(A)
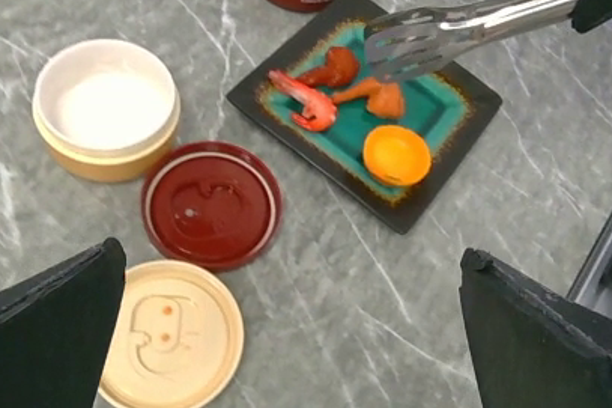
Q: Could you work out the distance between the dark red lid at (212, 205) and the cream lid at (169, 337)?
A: around 118 millimetres
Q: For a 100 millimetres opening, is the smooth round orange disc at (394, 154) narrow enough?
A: yes
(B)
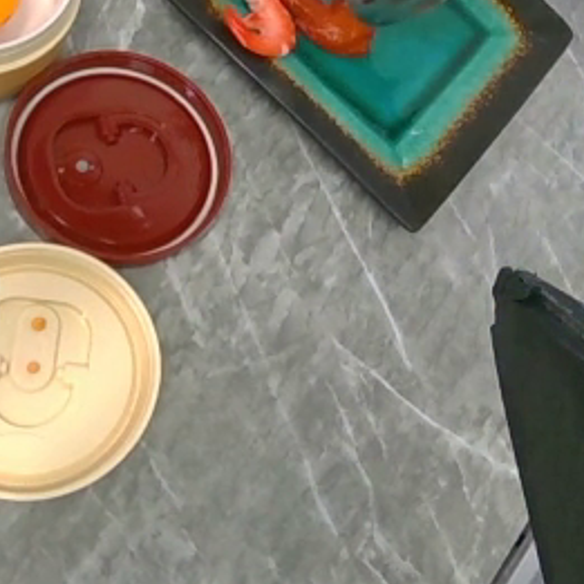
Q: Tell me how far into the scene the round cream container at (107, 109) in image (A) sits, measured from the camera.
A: around 509 millimetres
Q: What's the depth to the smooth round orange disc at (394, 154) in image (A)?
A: around 532 millimetres
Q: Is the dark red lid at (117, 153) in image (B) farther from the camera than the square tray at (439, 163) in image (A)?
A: no
